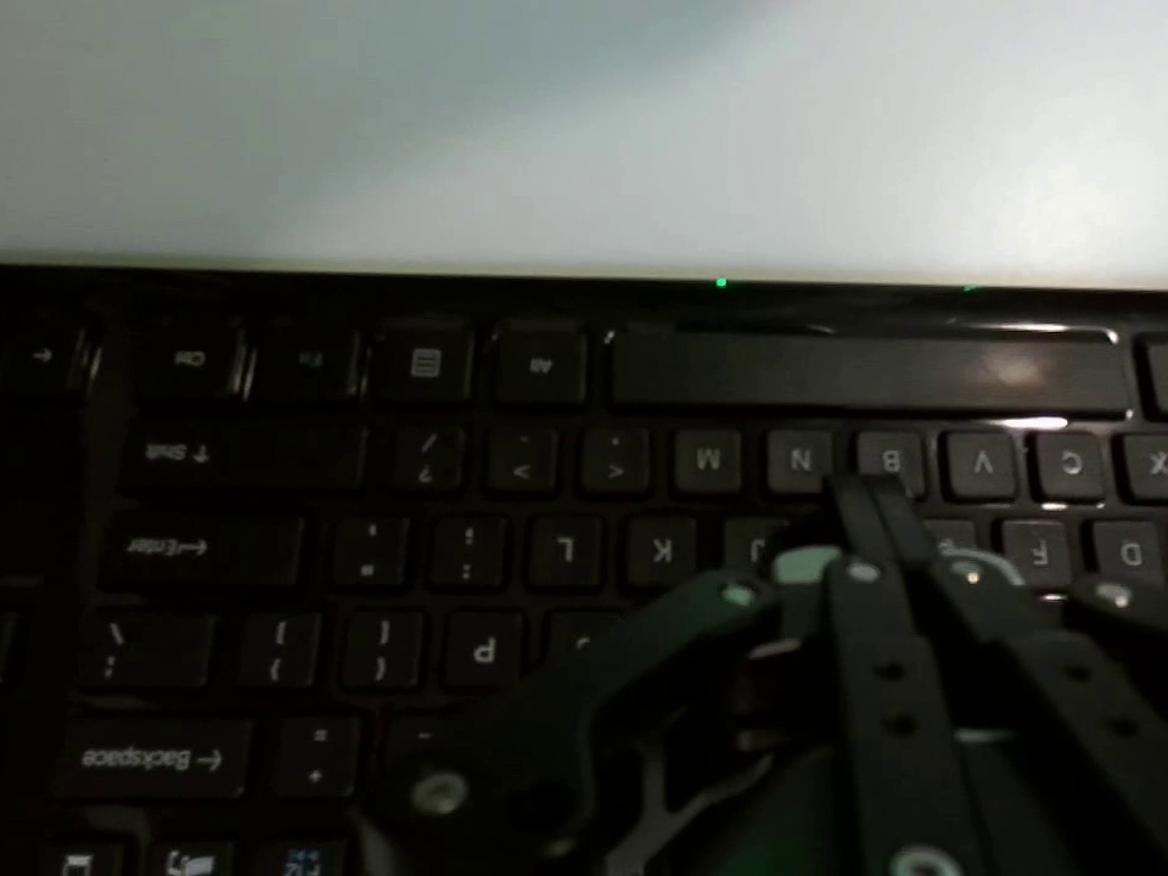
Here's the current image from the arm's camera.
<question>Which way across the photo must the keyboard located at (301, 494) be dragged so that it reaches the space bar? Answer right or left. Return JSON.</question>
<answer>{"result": "right"}</answer>
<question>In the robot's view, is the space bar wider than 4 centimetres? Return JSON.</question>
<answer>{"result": false}</answer>
